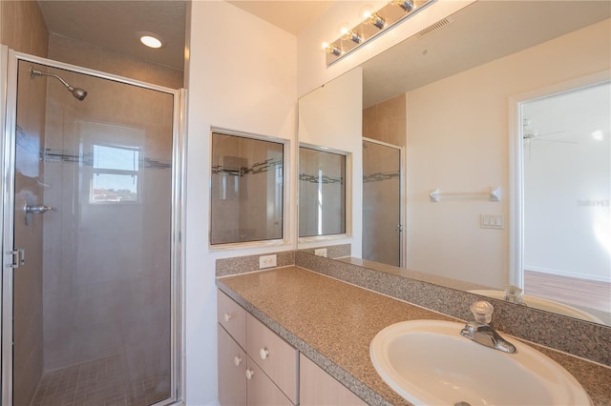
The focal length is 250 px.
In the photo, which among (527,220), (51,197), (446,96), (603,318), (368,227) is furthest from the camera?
(51,197)

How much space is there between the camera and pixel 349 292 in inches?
50.1

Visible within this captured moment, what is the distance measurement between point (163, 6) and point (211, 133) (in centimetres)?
84

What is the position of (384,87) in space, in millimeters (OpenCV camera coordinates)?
(413, -609, 1329)

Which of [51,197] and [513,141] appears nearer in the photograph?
[513,141]

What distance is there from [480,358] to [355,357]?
390 millimetres

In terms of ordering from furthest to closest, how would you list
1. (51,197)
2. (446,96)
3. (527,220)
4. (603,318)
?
(51,197), (446,96), (527,220), (603,318)

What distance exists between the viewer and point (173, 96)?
1.55 metres

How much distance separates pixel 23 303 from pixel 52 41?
1882mm

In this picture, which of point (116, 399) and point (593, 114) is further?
point (116, 399)

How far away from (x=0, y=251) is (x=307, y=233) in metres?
1.54

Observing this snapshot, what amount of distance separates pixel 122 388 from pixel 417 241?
203 cm

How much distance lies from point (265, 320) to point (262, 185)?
1048 mm

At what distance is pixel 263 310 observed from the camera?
1.04 m

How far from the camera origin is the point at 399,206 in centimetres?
126

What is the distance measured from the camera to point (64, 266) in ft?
5.89

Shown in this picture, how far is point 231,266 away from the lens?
1.56 meters

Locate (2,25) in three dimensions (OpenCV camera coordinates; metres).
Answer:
(-1.35, -0.79, 1.13)

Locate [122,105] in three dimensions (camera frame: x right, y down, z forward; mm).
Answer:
(-1190, -637, 1648)

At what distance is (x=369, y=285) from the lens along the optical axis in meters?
1.29

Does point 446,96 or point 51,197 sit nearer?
point 446,96

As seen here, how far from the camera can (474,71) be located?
993 millimetres

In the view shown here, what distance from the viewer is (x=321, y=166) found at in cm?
173
